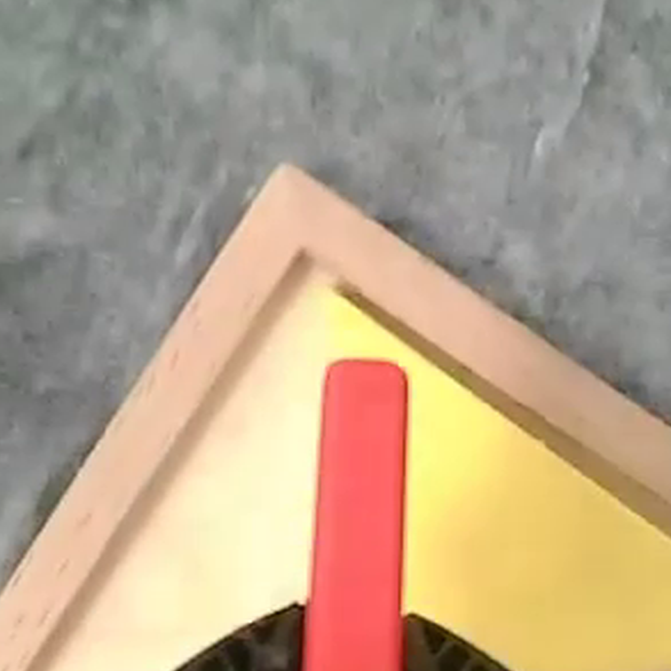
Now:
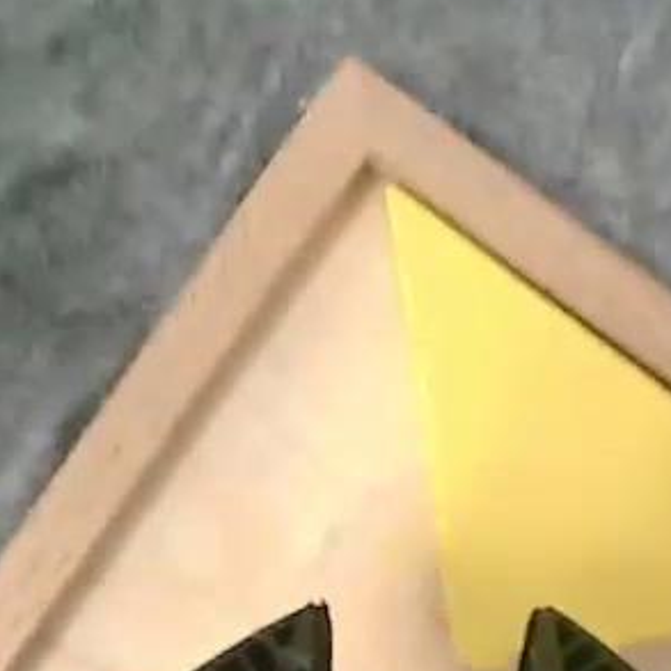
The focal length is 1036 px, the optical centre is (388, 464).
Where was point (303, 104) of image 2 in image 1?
[249, 196]
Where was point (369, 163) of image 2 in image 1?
[304, 252]
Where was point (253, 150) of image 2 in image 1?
[205, 240]
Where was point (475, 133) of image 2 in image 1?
[406, 220]
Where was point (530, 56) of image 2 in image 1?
[454, 148]
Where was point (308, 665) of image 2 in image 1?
on the gripper
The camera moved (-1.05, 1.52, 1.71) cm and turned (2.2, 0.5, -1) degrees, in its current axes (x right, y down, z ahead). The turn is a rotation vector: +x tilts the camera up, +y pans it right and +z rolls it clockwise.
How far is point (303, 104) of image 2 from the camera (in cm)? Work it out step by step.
In image 1: (249, 196)
Lens distortion: small
Corrected for the turn = (249, 196) rotated by (-2.2, -0.5, 1) degrees = (245, 235)
Parallax in y = 235 - 104 = 131 px
Pixels from centre = 235 - 464 = -229 px
Depth = (focal length * move down - pixels from centre * move ahead) / parallax = (1036 * 1.52 - (-229) * 1.71) / 131 = (1574.72 - (-391.59)) / 131 = 1966.31 / 131 = 15.0 cm
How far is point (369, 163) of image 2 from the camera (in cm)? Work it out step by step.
In image 1: (304, 252)
Lens distortion: small
Corrected for the turn = (304, 252) rotated by (-2.2, -0.5, 1) degrees = (299, 292)
Parallax in y = 292 - 163 = 129 px
Pixels from centre = 292 - 464 = -172 px
Depth = (focal length * move down - pixels from centre * move ahead) / parallax = (1036 * 1.52 - (-172) * 1.71) / 129 = (1574.72 - (-294.12)) / 129 = 1868.84 / 129 = 14.5 cm
